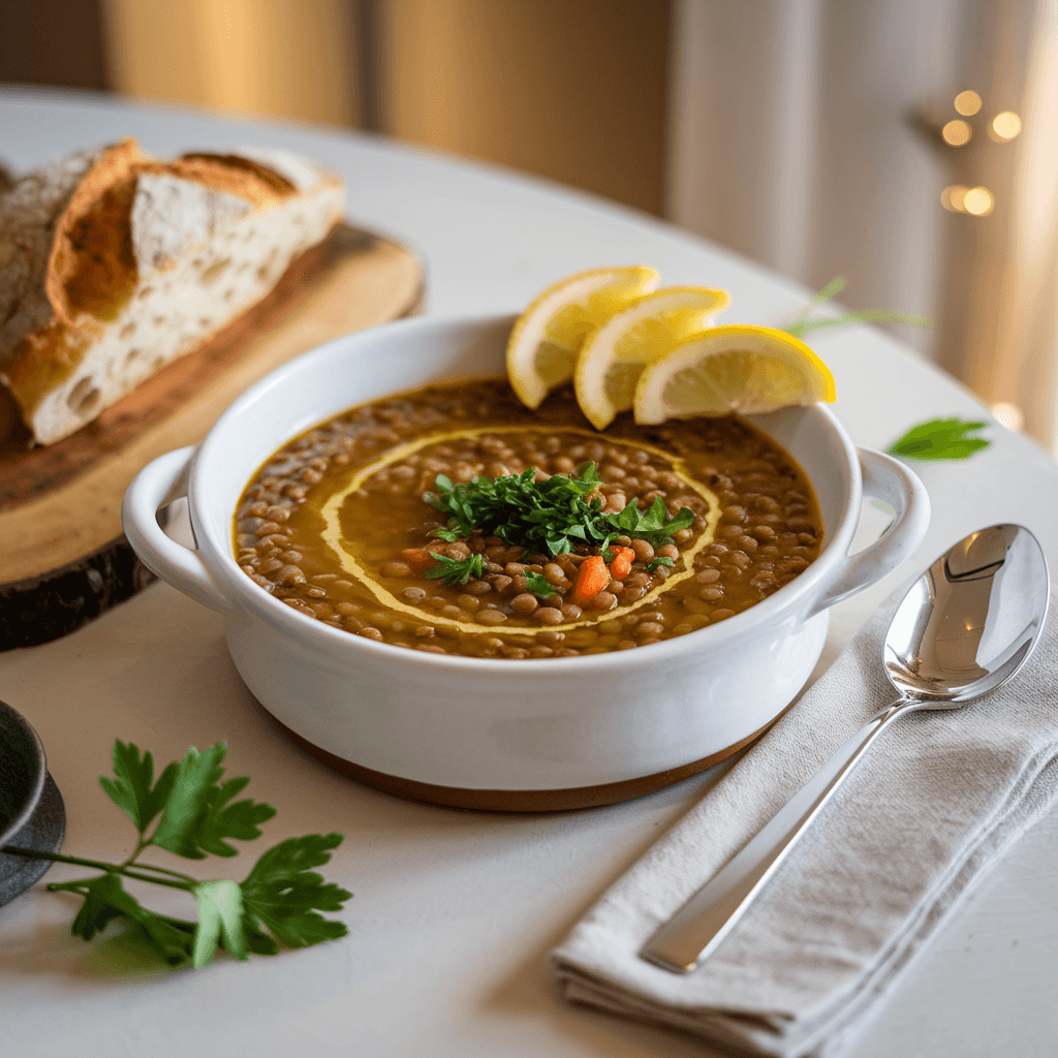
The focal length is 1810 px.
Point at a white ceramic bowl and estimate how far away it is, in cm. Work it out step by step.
Position in the image: (502, 697)
Opposite edges: (134, 545), (813, 659)
Size in pixels = √((813 - 134)² + (659 - 545)²) = 689 px
Physical size ≈ 16.6 cm
Depth = focal length · physical size / size in pixels = 1810 · 16.6 / 689 = 43.6 cm
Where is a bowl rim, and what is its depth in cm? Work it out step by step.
Position in the image: (463, 662)
Opposite edges: (187, 488), (817, 583)
Size in pixels = √((817 - 187)² + (583 - 488)²) = 637 px
Physical size ≈ 15.3 cm
Depth = focal length · physical size / size in pixels = 1810 · 15.3 / 637 = 43.5 cm
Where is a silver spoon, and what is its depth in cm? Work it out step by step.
Position in the image: (926, 674)
Opposite edges: (662, 966), (1037, 543)
Size in pixels = √((1037 - 662)² + (966 - 543)²) = 565 px
Physical size ≈ 14.9 cm
Depth = focal length · physical size / size in pixels = 1810 · 14.9 / 565 = 47.7 cm
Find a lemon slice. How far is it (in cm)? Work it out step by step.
Position in the image: (732, 376)
Opposite edges: (635, 389), (825, 365)
Size in pixels = √((825 - 635)² + (389 - 365)²) = 192 px
Physical size ≈ 5.6 cm
Depth = focal length · physical size / size in pixels = 1810 · 5.6 / 192 = 52.8 cm
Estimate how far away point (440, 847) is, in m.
0.440
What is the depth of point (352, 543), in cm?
49.3
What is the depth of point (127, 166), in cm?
63.2
